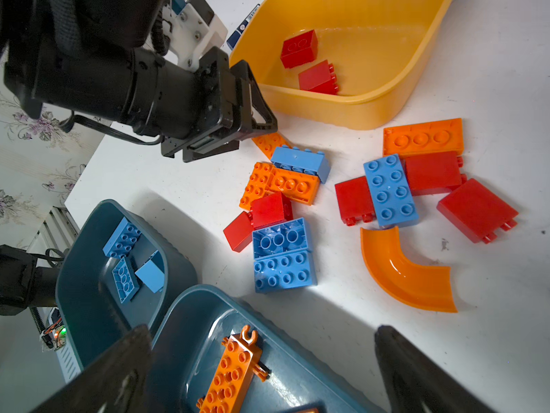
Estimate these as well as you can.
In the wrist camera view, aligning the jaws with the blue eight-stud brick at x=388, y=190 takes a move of 12.2 cm right and 0.1 cm up.
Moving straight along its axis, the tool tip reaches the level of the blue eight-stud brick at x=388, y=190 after 13.6 cm.
